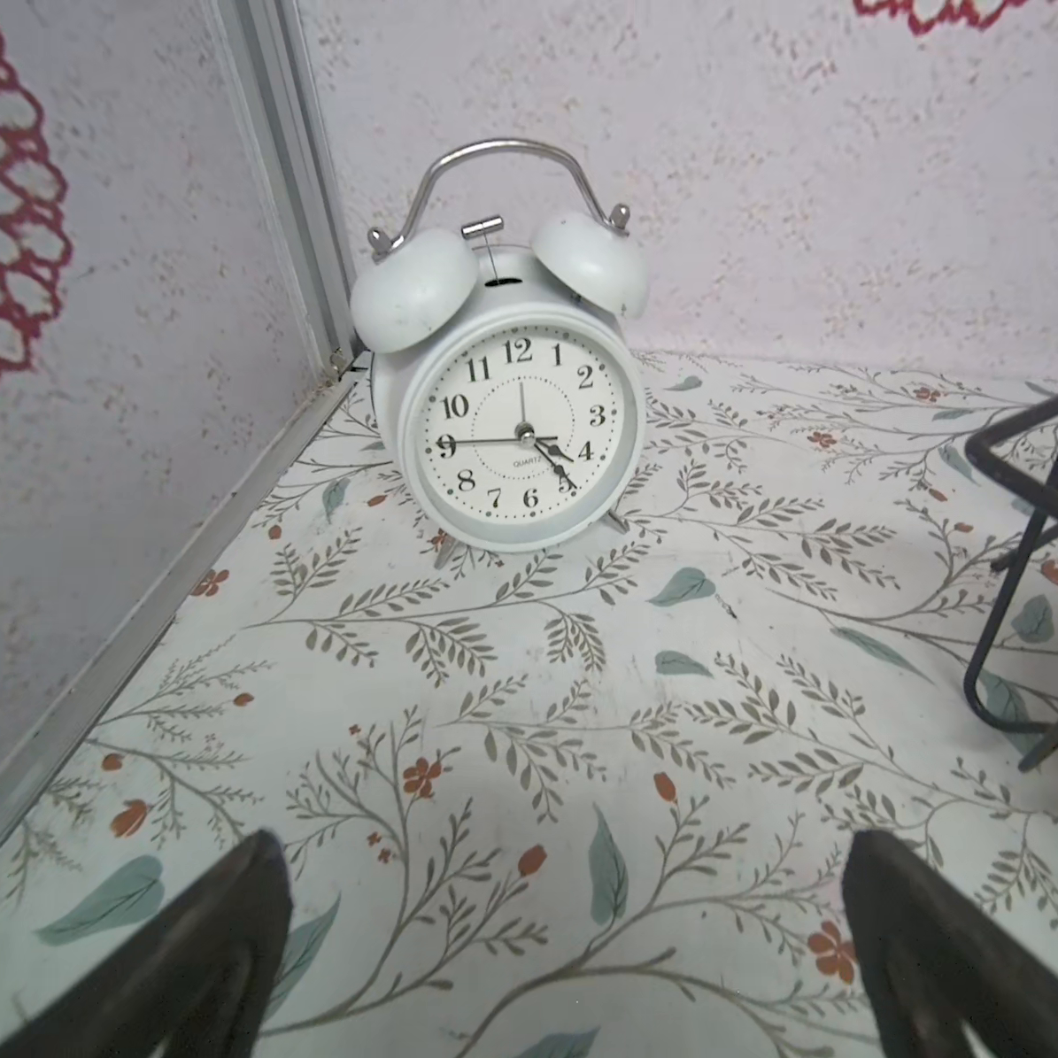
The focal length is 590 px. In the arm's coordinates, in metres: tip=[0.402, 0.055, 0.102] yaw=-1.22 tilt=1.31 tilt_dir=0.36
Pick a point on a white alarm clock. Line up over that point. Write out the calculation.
White alarm clock: pixel (521, 432)
Where the gripper would land: (595, 1011)
Offset right in the picture: about -0.025 m
Offset up in the picture: about 0.161 m
Picture right, in the arm's axes = (cos(yaw), sin(yaw)) = (cos(-1.22), sin(-1.22)) = (0.344, -0.939)
Picture up, in the arm's axes = (-sin(yaw), cos(yaw)) = (0.939, 0.344)
Move = offset right * picture right + offset up * picture up = -0.025 * (0.344, -0.939) + 0.161 * (0.939, 0.344) = (0.143, 0.079) m
Goal = tip + move = (0.402, 0.055) + (0.143, 0.079) = (0.545, 0.134) m
Distance to move = sqrt(0.143^2 + 0.079^2) = 0.163 m
Lined up before the move (within 0.02 m)? 0.163 >= 0.02, so no
